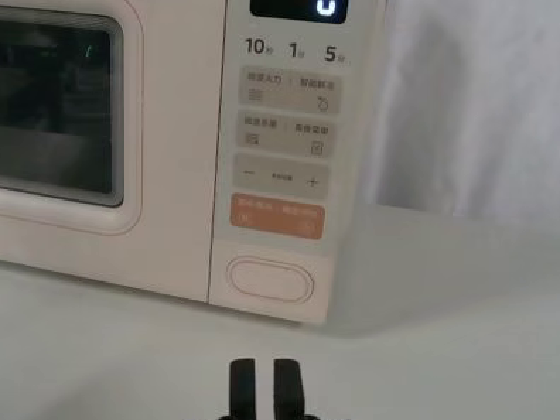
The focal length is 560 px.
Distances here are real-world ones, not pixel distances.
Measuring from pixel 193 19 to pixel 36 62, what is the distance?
0.363ft

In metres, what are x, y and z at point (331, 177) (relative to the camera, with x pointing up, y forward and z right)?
(0.019, 0.333, 0.030)

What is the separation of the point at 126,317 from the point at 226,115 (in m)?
0.160

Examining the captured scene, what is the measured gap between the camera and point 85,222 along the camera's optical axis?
37.6 centimetres

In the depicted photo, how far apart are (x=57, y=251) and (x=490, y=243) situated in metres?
0.395

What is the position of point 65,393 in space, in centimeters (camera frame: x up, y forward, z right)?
(-10.6, 31.5, -12.3)

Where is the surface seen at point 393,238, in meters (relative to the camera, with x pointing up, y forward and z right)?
(-0.026, 0.538, 0.107)

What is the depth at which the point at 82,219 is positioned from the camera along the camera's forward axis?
0.376 m

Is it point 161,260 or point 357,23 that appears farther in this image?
point 161,260

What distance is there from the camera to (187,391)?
32.9 cm

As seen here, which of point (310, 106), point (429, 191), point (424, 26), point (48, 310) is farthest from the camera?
point (429, 191)

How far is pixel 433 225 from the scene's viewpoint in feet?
1.885

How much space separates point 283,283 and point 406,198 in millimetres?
364

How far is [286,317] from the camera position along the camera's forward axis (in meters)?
0.379

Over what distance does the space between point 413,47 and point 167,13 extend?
384 millimetres

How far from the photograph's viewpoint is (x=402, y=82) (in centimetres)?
63.9

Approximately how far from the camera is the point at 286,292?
370 mm

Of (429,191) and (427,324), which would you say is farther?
(429,191)

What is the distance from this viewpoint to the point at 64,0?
31.4cm

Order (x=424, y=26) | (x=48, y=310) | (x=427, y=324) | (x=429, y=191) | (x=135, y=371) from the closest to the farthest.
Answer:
(x=135, y=371) < (x=48, y=310) < (x=427, y=324) < (x=424, y=26) < (x=429, y=191)

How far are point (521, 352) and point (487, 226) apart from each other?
8.07 inches

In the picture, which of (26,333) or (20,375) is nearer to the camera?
(20,375)

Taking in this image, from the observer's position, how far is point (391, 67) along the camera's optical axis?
0.635m
